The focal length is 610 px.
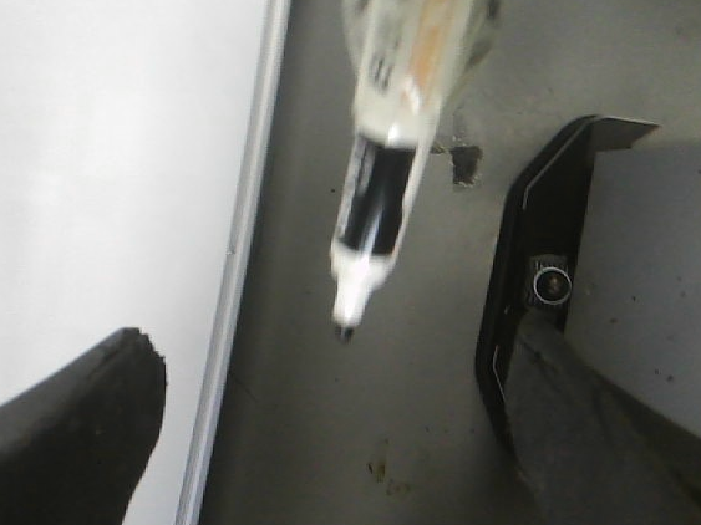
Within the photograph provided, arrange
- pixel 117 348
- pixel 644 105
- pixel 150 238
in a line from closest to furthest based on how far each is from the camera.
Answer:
1. pixel 117 348
2. pixel 150 238
3. pixel 644 105

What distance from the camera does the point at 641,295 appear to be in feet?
2.198

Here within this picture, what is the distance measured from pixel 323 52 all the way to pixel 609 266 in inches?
24.14

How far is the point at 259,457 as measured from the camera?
1.066m

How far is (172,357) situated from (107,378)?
286 millimetres

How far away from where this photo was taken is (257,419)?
1.069 meters

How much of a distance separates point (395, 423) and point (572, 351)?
973mm

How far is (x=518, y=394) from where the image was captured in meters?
0.112

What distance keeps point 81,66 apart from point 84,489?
0.265 metres

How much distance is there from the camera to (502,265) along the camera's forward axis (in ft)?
3.177

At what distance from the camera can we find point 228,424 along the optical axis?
1.075 meters

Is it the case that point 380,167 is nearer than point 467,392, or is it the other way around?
point 380,167

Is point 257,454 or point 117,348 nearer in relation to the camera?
point 117,348

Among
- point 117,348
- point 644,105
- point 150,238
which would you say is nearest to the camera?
point 117,348

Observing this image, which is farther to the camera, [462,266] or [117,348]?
[462,266]

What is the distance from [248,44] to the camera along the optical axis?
1.240ft

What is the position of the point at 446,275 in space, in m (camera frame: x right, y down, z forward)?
(0.162, 0.022, 1.037)

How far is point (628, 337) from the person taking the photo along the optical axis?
2.225 ft

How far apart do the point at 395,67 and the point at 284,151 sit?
988 mm

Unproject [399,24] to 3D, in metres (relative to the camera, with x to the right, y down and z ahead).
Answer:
(0.008, -0.041, 0.105)

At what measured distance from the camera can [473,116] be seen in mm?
1038

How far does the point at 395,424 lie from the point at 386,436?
24 millimetres

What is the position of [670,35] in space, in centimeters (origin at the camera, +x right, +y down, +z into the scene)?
(52.2, -37.1, 100.3)
